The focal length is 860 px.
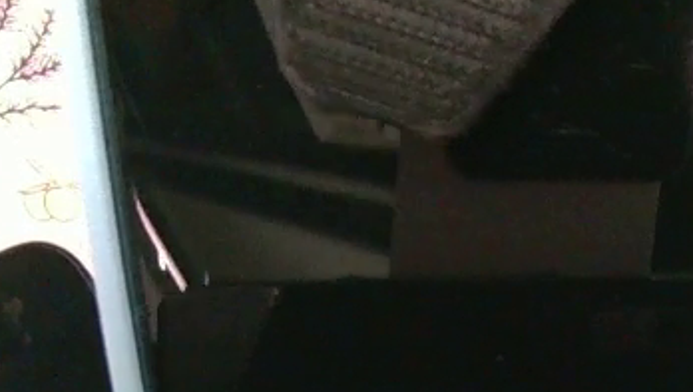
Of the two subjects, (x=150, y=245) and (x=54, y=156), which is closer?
(x=150, y=245)

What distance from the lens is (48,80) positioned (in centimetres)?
24.4

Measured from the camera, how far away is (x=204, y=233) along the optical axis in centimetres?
8.5

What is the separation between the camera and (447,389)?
8.5 cm

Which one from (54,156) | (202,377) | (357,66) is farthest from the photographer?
(54,156)

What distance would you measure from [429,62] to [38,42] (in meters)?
0.200

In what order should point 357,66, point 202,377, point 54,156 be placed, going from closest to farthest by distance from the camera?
point 357,66, point 202,377, point 54,156

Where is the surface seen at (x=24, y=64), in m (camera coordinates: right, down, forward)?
(-0.080, -0.032, 0.242)

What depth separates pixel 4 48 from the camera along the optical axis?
0.789ft

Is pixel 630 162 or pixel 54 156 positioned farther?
pixel 54 156

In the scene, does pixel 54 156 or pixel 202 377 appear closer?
pixel 202 377

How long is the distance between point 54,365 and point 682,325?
0.547 ft

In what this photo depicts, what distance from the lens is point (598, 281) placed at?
0.265 ft

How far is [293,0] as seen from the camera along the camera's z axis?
0.218 feet

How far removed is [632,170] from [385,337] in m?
0.029

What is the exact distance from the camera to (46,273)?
0.216 metres

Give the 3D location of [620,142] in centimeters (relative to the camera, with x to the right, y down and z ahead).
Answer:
(2.6, -0.5, 7.9)

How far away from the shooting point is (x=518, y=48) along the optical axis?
0.065 m

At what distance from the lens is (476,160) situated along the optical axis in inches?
3.21

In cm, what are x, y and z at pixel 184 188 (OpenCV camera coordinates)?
(-1.4, 0.0, 8.4)

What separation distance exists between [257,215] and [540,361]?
31 mm

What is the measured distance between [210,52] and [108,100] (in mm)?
10
